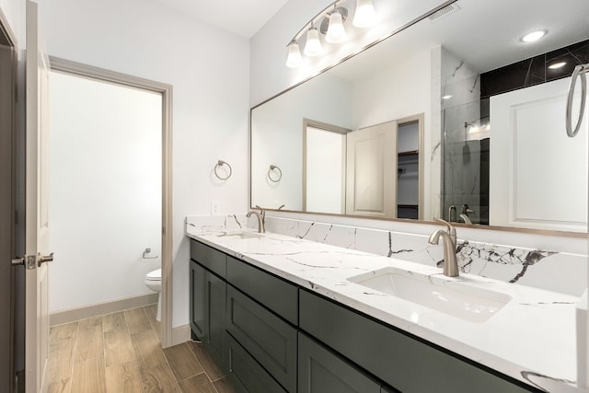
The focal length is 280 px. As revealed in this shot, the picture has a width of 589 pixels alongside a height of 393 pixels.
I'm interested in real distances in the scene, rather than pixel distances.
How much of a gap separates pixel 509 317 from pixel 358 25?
4.61 ft

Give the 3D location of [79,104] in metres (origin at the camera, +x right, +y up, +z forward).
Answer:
(-1.90, 0.81, 2.47)

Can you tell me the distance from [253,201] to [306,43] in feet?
4.16

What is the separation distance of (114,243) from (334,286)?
8.24 ft

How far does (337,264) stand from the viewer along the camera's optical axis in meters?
1.20

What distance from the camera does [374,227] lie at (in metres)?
1.46

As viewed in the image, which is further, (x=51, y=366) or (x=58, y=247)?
(x=58, y=247)

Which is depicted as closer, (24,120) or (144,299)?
(24,120)

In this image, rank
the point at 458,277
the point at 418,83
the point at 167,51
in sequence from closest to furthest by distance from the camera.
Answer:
1. the point at 458,277
2. the point at 418,83
3. the point at 167,51

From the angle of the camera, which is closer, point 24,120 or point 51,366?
point 24,120

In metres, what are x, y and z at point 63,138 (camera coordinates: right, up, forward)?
(-1.98, 0.50, 2.40)

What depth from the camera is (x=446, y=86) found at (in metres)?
1.15

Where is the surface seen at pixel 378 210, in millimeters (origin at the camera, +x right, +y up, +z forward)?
(431, -71, 1435)

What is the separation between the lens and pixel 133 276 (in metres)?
2.71

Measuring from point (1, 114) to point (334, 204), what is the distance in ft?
5.73

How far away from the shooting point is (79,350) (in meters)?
1.98

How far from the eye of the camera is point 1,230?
1352mm

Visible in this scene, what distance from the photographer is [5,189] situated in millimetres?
1359

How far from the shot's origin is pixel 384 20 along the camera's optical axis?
4.55ft

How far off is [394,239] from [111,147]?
103 inches

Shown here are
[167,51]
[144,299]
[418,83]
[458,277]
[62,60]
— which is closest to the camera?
[458,277]

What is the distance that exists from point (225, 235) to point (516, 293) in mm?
1724

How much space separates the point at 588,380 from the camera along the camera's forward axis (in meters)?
0.43
